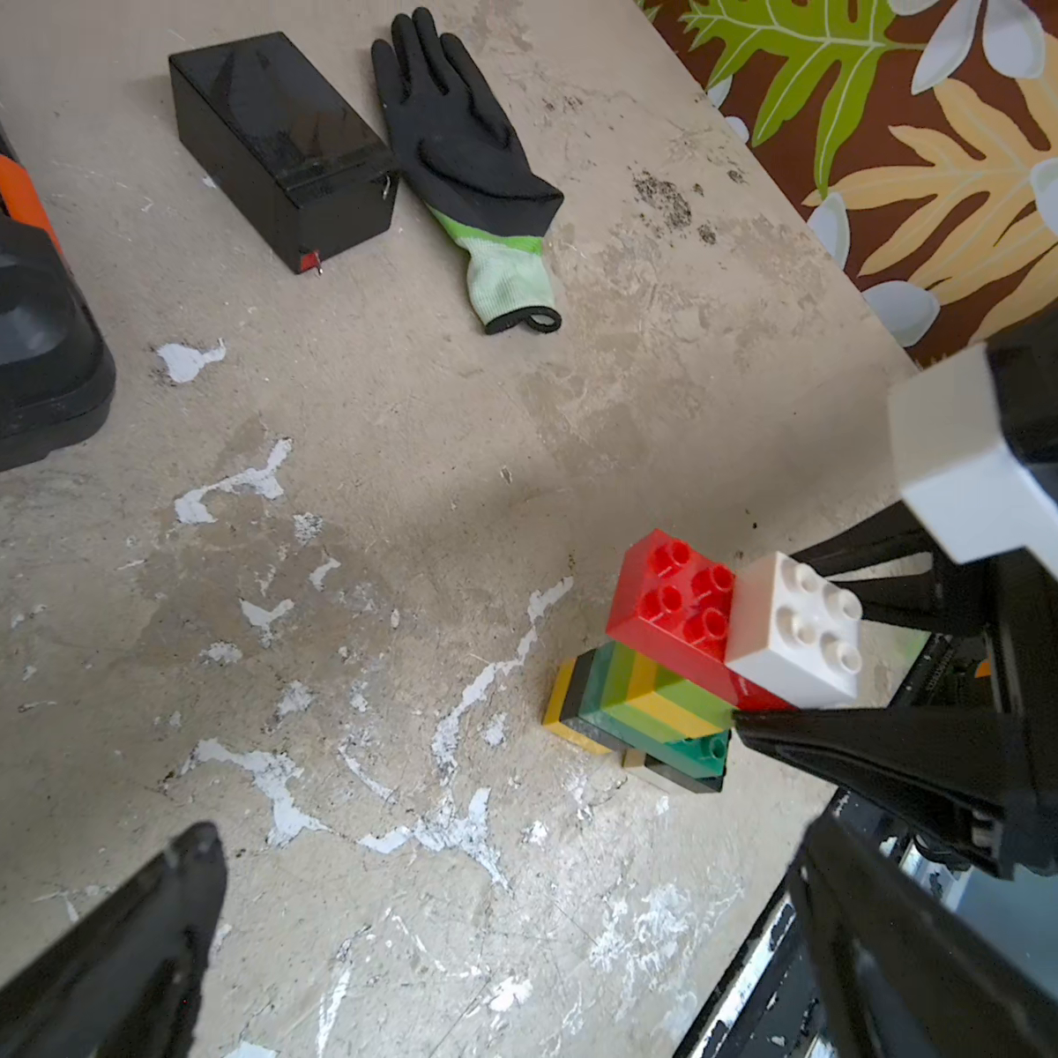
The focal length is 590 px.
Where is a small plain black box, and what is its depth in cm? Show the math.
Location: (286, 148)
Endpoints: (223, 189), (337, 92)
Size in the image = sqrt((337 - 223)^2 + (189 - 92)^2) = 150 px
True size: about 7.9 cm
Depth = focal length * true size / size in the image = 590 * 7.9 / 150 = 31.1 cm
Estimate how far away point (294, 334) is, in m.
0.317
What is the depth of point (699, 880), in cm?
29.9
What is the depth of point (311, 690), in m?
0.260
